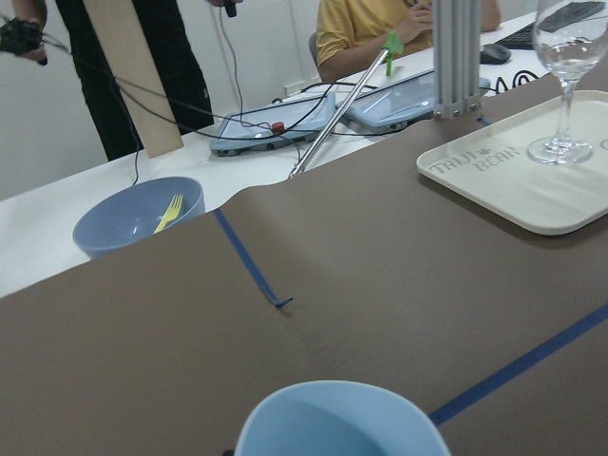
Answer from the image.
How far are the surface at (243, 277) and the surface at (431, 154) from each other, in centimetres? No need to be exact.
Roughly 29 cm

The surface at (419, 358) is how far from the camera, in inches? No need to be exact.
Roughly 13 in

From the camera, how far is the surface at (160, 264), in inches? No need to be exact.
Roughly 20 in

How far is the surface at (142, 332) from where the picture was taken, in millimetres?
Roughly 423 mm

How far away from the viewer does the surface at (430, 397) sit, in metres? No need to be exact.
Roughly 0.30 m

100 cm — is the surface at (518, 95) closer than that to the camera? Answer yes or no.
Yes

